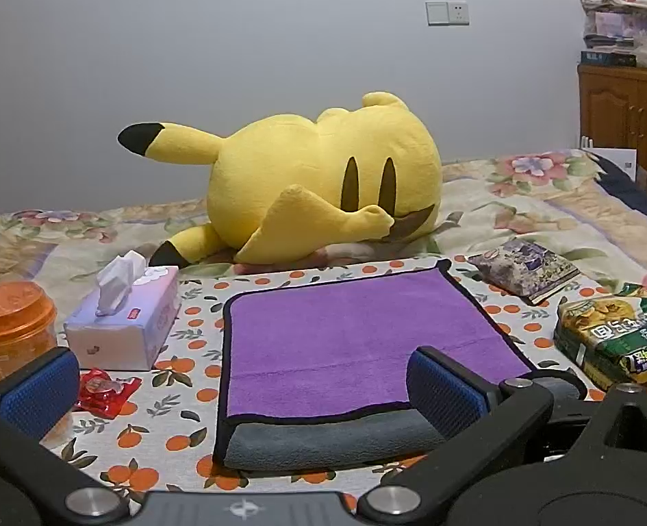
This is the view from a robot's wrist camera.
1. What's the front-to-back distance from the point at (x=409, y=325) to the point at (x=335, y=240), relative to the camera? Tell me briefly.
19.5 centimetres.
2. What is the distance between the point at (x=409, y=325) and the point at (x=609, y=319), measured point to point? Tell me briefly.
Estimated: 21.9 centimetres.
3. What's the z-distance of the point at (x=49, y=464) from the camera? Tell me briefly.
Somewhere near 6.6 centimetres.
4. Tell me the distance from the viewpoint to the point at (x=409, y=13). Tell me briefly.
The depth is 169.1 centimetres.
